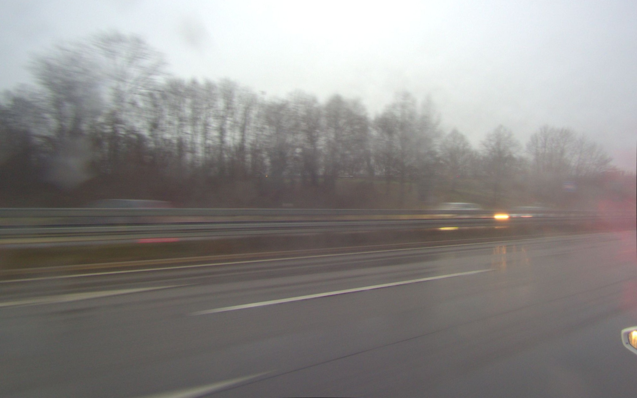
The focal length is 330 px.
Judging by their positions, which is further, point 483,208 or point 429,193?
point 429,193

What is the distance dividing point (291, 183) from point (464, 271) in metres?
41.4

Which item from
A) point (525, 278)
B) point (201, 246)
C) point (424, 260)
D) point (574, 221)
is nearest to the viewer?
point (525, 278)

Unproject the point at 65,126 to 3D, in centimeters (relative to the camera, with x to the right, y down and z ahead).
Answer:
(-2097, -593, 2681)

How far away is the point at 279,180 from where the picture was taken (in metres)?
49.1

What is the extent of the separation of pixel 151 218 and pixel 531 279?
9.03m

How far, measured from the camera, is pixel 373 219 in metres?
12.0

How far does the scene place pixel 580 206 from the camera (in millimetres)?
19927

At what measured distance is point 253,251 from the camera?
8.96 metres

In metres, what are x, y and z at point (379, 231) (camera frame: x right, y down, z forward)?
(2.08, 1.00, 11.57)

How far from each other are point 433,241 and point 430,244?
0.89 metres

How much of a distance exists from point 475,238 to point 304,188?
996 inches

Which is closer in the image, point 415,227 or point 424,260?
point 424,260

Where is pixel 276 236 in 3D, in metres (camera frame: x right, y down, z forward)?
(-1.46, 1.12, 10.70)

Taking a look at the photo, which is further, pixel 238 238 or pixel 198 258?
pixel 238 238

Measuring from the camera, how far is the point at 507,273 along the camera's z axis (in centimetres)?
691

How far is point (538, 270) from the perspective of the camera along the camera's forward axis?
7.12 metres

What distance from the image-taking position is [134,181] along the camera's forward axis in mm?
28299

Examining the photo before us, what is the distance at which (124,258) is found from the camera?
24.7 ft

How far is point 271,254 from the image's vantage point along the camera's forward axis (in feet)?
29.7

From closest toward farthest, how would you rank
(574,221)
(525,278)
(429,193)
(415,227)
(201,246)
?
(525,278)
(201,246)
(415,227)
(574,221)
(429,193)

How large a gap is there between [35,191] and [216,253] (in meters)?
24.6

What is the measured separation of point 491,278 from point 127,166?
100 feet
